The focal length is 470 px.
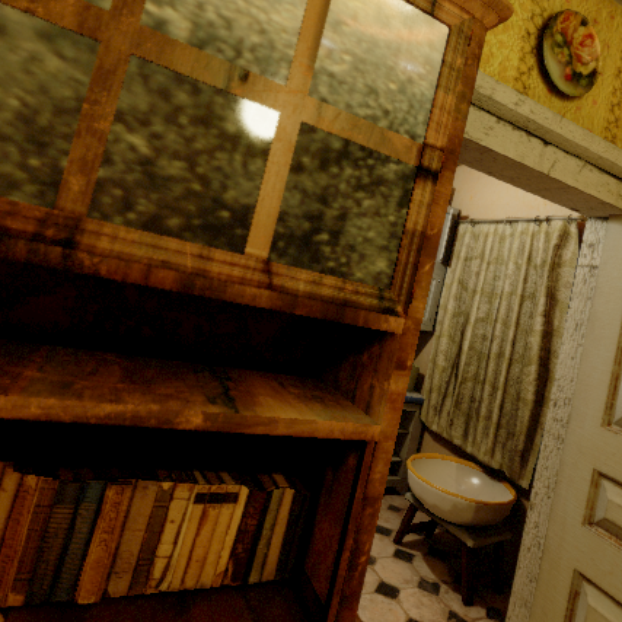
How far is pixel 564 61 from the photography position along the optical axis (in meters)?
1.47

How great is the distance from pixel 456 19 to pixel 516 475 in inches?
112

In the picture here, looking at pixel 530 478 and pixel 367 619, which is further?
pixel 530 478

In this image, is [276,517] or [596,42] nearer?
[276,517]

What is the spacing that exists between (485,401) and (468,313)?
0.65m

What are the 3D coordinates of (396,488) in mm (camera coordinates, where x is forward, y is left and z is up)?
(3967, -733, -1430)

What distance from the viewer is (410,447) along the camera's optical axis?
3956mm

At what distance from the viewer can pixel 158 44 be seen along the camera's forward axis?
65cm

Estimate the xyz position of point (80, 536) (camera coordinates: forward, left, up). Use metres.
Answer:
(0.91, 0.39, -0.38)

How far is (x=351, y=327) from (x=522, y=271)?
8.15 feet

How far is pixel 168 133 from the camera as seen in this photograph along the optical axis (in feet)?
2.23

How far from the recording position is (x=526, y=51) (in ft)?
4.66

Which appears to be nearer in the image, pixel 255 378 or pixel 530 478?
pixel 255 378

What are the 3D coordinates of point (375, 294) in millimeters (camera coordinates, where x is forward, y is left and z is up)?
(829, -119, 33)

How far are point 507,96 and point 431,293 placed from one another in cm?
274

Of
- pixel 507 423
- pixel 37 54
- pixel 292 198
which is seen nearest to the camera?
pixel 37 54

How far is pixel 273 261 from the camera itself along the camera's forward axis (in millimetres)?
763

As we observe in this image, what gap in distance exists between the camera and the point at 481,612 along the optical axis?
2.70 metres

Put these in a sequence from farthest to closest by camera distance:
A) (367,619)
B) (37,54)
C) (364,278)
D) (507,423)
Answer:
(507,423)
(367,619)
(364,278)
(37,54)

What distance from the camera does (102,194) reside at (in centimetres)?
67

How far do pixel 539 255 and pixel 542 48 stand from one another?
5.83 ft

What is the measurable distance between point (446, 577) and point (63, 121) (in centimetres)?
320

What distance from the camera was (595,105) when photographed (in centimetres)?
157
